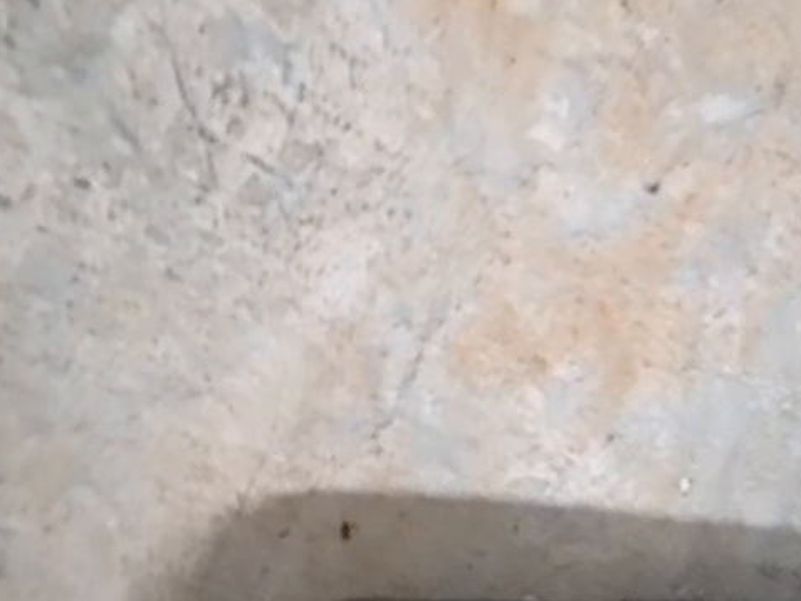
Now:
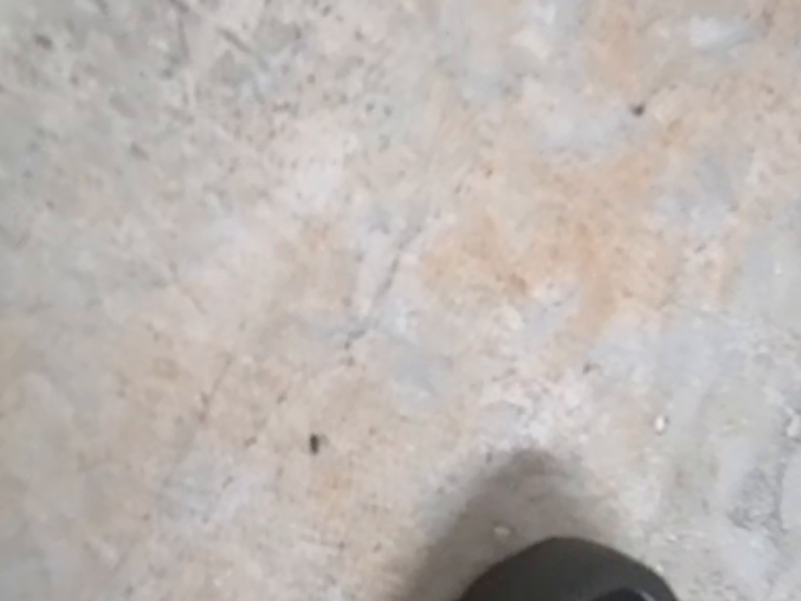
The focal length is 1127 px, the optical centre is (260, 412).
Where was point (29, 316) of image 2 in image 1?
[73, 435]
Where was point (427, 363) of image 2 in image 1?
[452, 446]
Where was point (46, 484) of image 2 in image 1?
[92, 588]
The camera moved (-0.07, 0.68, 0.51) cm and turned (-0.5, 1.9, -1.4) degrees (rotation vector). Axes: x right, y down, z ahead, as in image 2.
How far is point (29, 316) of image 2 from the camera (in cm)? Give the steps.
Match in image 1: (73, 435)
Lens distortion: small
With the camera's turn undone = (73, 435) rotated by (0.5, -1.9, 1.4) degrees = (34, 420)
Parallax in y = 420 - 316 = 104 px
Pixels from centre = 420 - 412 = 8 px
Depth = (focal length * move down - pixels from centre * move ahead) / parallax = (1127 * 0.68 - 8 * 0.51) / 104 = (766.36 - 4.08) / 104 = 762.28 / 104 = 7.3 cm
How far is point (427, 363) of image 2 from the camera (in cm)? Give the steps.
Match in image 1: (452, 446)
Lens distortion: small
With the camera's turn undone = (452, 446) rotated by (0.5, -1.9, 1.4) degrees = (413, 440)
Parallax in y = 440 - 363 = 77 px
Pixels from centre = 440 - 412 = 28 px
Depth = (focal length * move down - pixels from centre * move ahead) / parallax = (1127 * 0.68 - 28 * 0.51) / 77 = (766.36 - 14.28) / 77 = 752.08 / 77 = 9.8 cm
